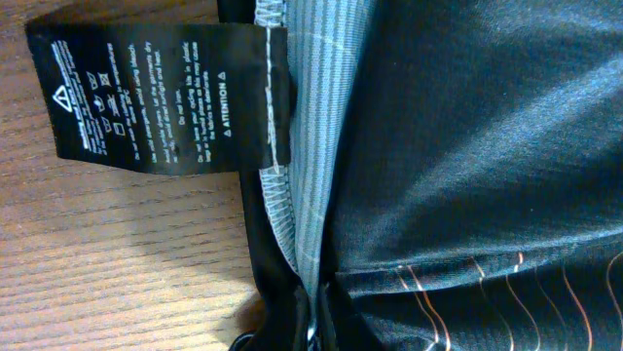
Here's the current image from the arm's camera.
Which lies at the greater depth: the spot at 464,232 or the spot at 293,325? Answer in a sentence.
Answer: The spot at 464,232 is farther.
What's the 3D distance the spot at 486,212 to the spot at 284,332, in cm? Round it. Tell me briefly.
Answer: approx 7 cm
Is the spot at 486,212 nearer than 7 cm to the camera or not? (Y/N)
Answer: N
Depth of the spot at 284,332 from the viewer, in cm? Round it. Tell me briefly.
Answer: 6 cm from the camera.
